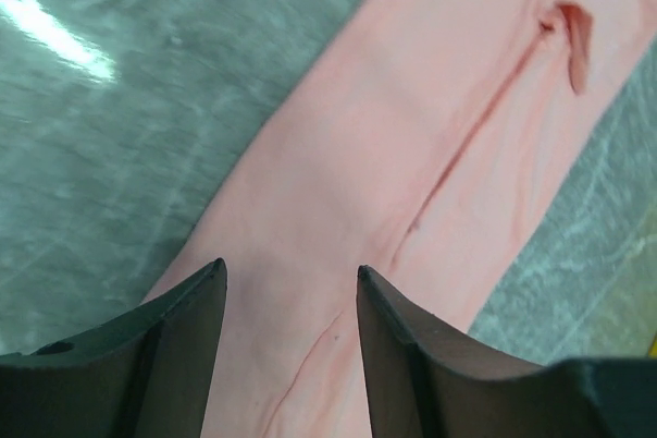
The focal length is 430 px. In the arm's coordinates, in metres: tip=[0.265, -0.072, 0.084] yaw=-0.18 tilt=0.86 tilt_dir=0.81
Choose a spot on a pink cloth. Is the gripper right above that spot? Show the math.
Pink cloth: pixel (416, 157)
Where the gripper would land: (215, 233)
Error right in the image ≈ 0.131 m
Error up in the image ≈ 0.035 m
Image right, in the arm's axes = (cos(yaw), sin(yaw)) = (cos(-0.18), sin(-0.18)) = (0.984, -0.179)
Image up, in the arm's axes = (-sin(yaw), cos(yaw)) = (0.179, 0.984)
Move = error right × image right + error up × image up = 0.131 × (0.984, -0.179) + 0.035 × (0.179, 0.984) = (0.135, 0.011) m
New position = tip + move = (0.265, -0.072) + (0.135, 0.011) = (0.400, -0.061) m
Length of the move = √(0.135² + 0.011²) = 0.135 m
Lined up (within 0.02 m)? 0.135 ≥ 0.02, so no
